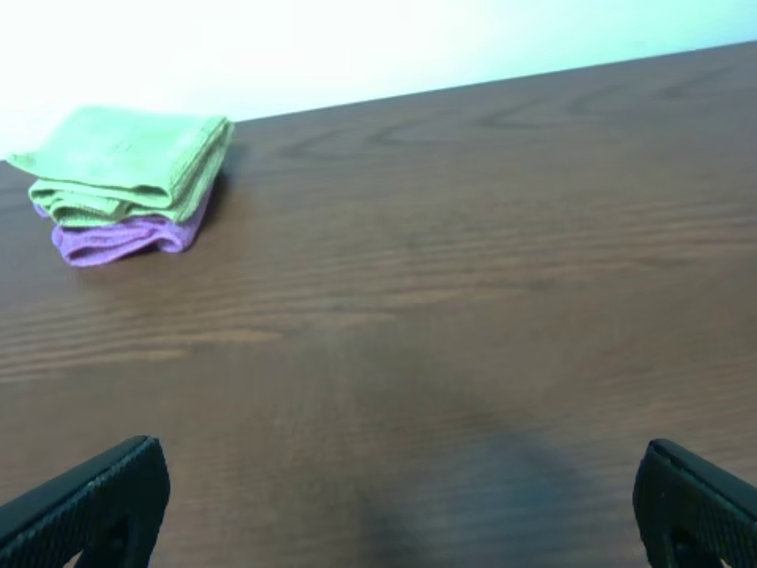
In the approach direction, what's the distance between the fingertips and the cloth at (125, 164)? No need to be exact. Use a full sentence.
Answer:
To be level with the cloth at (125, 164), the gripper must still advance 319 mm.
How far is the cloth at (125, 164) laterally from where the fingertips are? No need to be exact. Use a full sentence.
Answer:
The off-center distance of the cloth at (125, 164) from the gripper centerline is 208 mm left.
